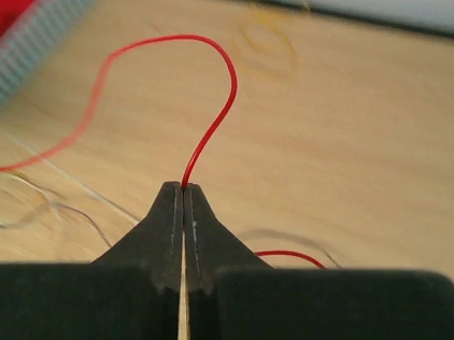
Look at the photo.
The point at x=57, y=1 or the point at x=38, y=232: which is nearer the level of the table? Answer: The point at x=38, y=232.
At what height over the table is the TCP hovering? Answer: 35.7 centimetres.
